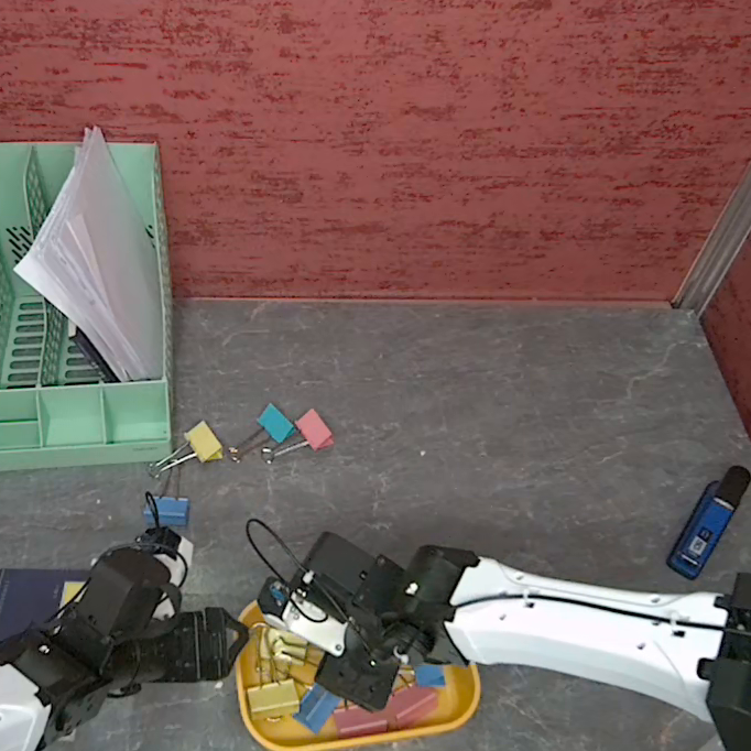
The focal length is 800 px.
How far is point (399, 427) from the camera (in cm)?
108.9
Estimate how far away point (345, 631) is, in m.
0.758
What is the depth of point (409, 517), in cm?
100.3
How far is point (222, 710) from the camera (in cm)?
85.1
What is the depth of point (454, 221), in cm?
115.3
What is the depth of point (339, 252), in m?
1.195
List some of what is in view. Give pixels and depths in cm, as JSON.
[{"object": "white papers in organizer", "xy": [95, 253], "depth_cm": 95.8}, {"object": "dark blue notebook", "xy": [20, 598], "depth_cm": 92.9}, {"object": "green plastic desk organizer", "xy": [2, 378], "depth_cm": 113.1}]
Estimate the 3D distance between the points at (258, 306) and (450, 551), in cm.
68.1
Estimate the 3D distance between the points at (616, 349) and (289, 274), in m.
0.502
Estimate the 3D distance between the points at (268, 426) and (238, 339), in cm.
17.0
